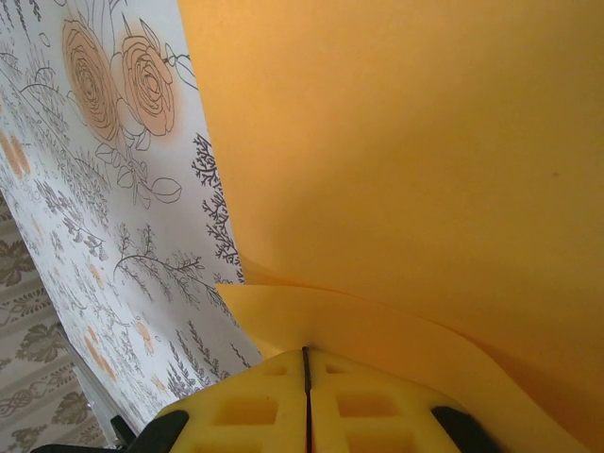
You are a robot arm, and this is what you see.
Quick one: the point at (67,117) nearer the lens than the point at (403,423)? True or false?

False

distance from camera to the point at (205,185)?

9.8 cm

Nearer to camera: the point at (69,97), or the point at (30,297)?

The point at (69,97)

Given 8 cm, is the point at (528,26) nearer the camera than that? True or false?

True

